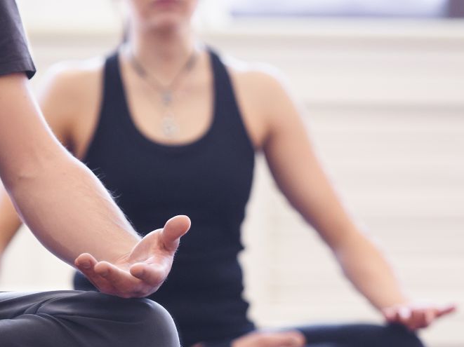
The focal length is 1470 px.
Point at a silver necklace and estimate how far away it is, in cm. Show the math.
Location: (166, 90)
Edge pixels: (130, 49), (173, 137)
Size in the image = √((173 - 130)² + (137 - 49)²) = 98 px
Real size ≈ 16.9 cm
Depth = focal length · real size / size in the image = 1470 · 16.9 / 98 = 253.5 cm
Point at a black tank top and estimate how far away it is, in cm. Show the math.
Location: (187, 193)
Edge pixels: (116, 55), (225, 337)
Size in the image = √((225 - 116)² + (337 - 55)²) = 302 px
Real size ≈ 50.4 cm
Depth = focal length · real size / size in the image = 1470 · 50.4 / 302 = 245.3 cm
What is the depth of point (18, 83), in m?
1.935
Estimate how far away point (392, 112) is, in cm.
330.0
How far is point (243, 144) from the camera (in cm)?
250.0
